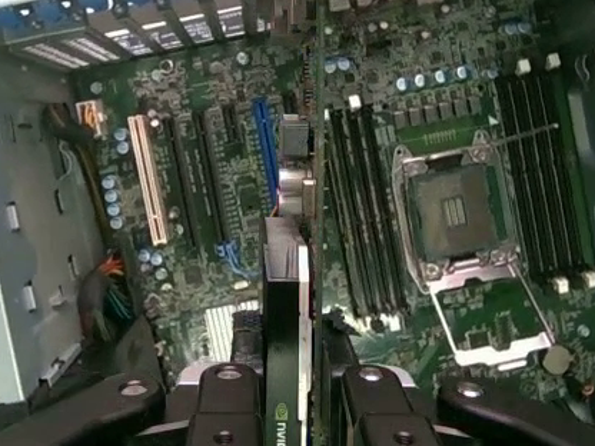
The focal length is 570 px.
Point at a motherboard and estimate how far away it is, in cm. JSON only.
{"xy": [454, 180], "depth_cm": 38.1}
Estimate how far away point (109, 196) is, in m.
0.37
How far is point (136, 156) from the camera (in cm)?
36.6
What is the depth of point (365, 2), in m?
0.36
